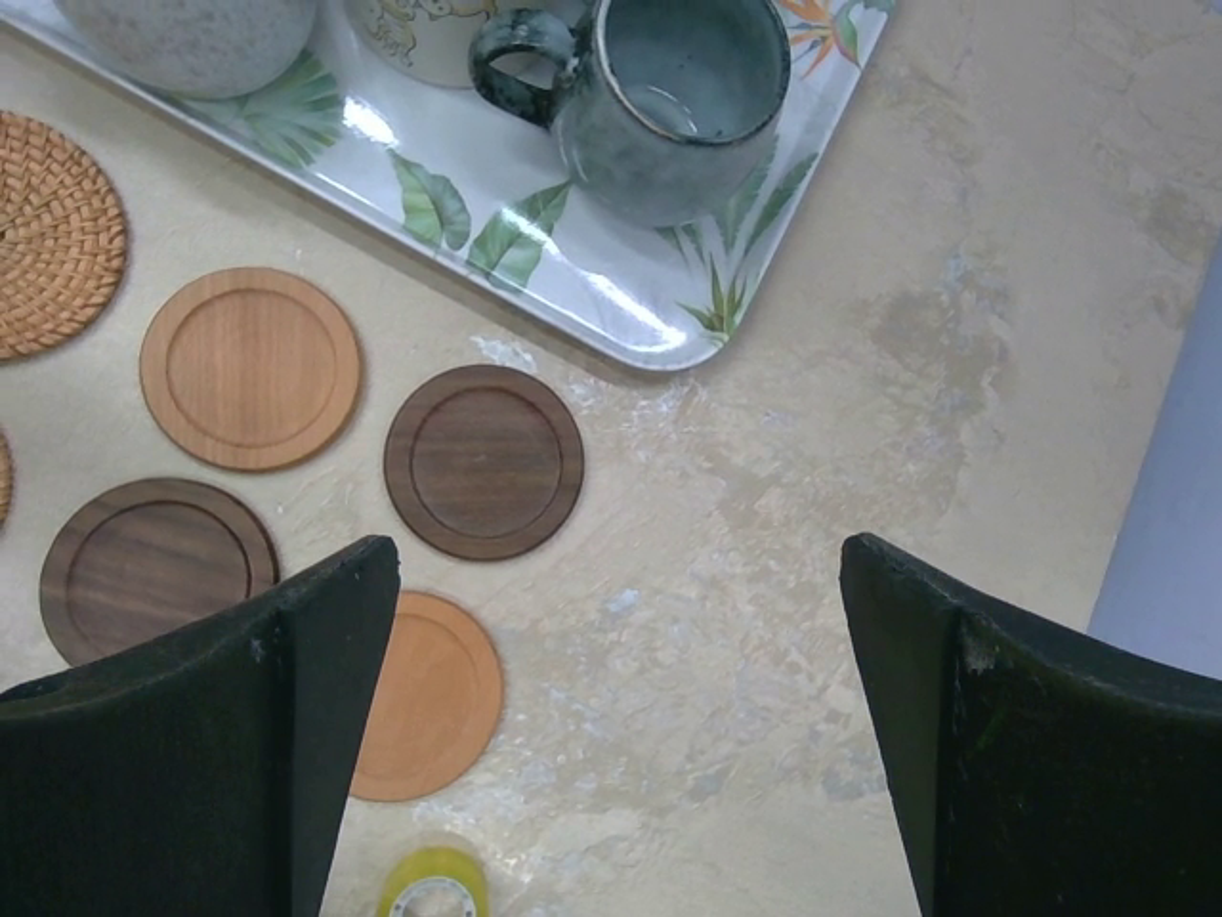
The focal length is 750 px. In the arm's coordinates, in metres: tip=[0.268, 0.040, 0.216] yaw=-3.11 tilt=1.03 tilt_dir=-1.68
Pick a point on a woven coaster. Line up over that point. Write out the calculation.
Woven coaster: pixel (62, 214)
Where the gripper would land: (528, 553)
Gap right in the picture ~ -0.199 m
Gap up in the picture ~ 0.142 m
Picture right, in the arm's axes = (cos(yaw), sin(yaw)) = (cos(-3.11), sin(-3.11)) = (-1.000, -0.032)
Picture up, in the arm's axes = (-sin(yaw), cos(yaw)) = (0.032, -1.000)
Move = gap right * picture right + gap up * picture up = -0.199 * (-1.000, -0.032) + 0.142 * (0.032, -1.000) = (0.204, -0.136) m
Target = tip + move = (0.268, 0.040) + (0.204, -0.136) = (0.472, -0.096) m
Length of the move = sqrt(0.204**2 + (-0.136)**2) = 0.245 m
Lined up before moving (within 0.02 m)? 0.245 >= 0.02, so no
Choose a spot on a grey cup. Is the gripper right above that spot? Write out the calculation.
Grey cup: pixel (634, 71)
Where the gripper would land: (528, 553)
Gap right in the picture ~ 0.045 m
Gap up in the picture ~ 0.226 m
Picture right, in the arm's axes = (cos(yaw), sin(yaw)) = (cos(-3.11), sin(-3.11)) = (-1.000, -0.032)
Picture up, in the arm's axes = (-sin(yaw), cos(yaw)) = (0.032, -1.000)
Move = gap right * picture right + gap up * picture up = 0.045 * (-1.000, -0.032) + 0.226 * (0.032, -1.000) = (-0.038, -0.227) m
Target = tip + move = (0.268, 0.040) + (-0.038, -0.227) = (0.230, -0.187) m
Length of the move = sqrt((-0.038)**2 + (-0.227)**2) = 0.230 m
Lined up (within 0.02 m)? 0.230 >= 0.02, so no
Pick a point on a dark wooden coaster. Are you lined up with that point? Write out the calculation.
Dark wooden coaster: pixel (485, 459)
Where the gripper would land: (528, 553)
Gap right in the picture ~ -0.020 m
Gap up in the picture ~ 0.043 m
Picture right, in the arm's axes = (cos(yaw), sin(yaw)) = (cos(-3.11), sin(-3.11)) = (-1.000, -0.032)
Picture up, in the arm's axes = (-sin(yaw), cos(yaw)) = (0.032, -1.000)
Move = gap right * picture right + gap up * picture up = -0.020 * (-1.000, -0.032) + 0.043 * (0.032, -1.000) = (0.021, -0.042) m
Target = tip + move = (0.268, 0.040) + (0.021, -0.042) = (0.289, -0.002) m
Length of the move = sqrt(0.021**2 + (-0.042)**2) = 0.047 m
Lined up (within 0.02 m)? 0.047 >= 0.02, so no
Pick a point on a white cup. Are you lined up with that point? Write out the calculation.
White cup: pixel (422, 37)
Where the gripper would land: (528, 553)
Gap right in the picture ~ -0.051 m
Gap up in the picture ~ 0.216 m
Picture right, in the arm's axes = (cos(yaw), sin(yaw)) = (cos(-3.11), sin(-3.11)) = (-1.000, -0.032)
Picture up, in the arm's axes = (-sin(yaw), cos(yaw)) = (0.032, -1.000)
Move = gap right * picture right + gap up * picture up = -0.051 * (-1.000, -0.032) + 0.216 * (0.032, -1.000) = (0.058, -0.214) m
Target = tip + move = (0.268, 0.040) + (0.058, -0.214) = (0.326, -0.174) m
Length of the move = sqrt(0.058**2 + (-0.214)**2) = 0.222 m
Lined up (within 0.02 m)? 0.222 >= 0.02, so no
